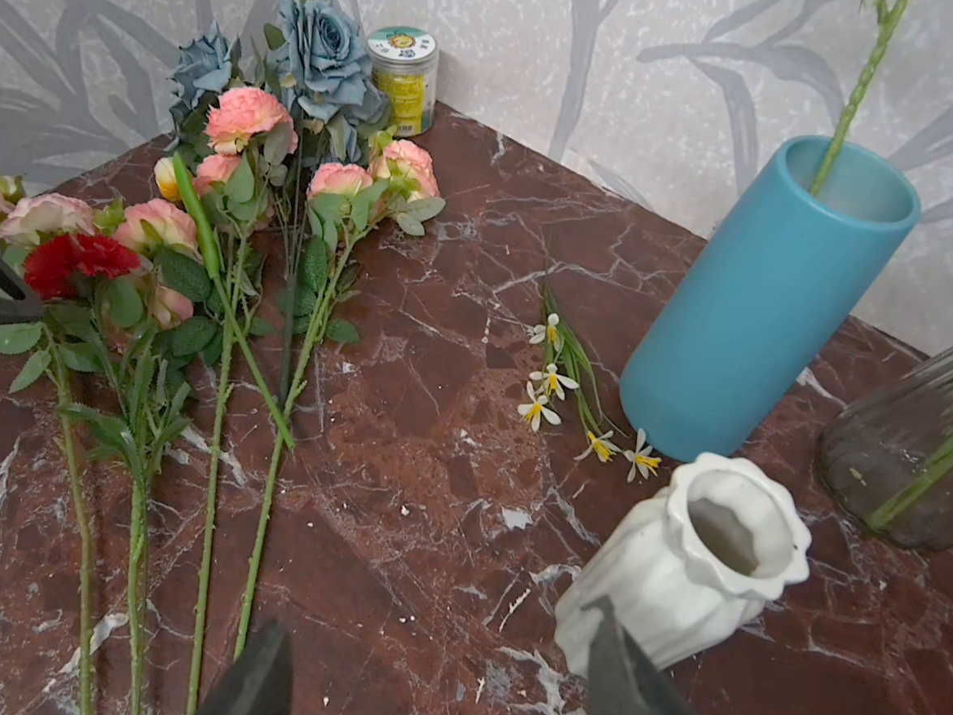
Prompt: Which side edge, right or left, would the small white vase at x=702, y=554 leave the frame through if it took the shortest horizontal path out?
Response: right

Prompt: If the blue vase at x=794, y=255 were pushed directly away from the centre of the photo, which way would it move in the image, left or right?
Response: right

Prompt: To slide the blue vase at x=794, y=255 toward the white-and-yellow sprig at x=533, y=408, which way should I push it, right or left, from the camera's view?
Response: left

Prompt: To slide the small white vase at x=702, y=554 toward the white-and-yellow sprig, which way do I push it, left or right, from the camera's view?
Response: left

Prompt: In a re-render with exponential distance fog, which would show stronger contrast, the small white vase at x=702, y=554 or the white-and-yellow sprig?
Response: the small white vase

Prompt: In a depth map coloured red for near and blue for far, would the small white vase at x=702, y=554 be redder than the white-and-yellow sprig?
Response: yes

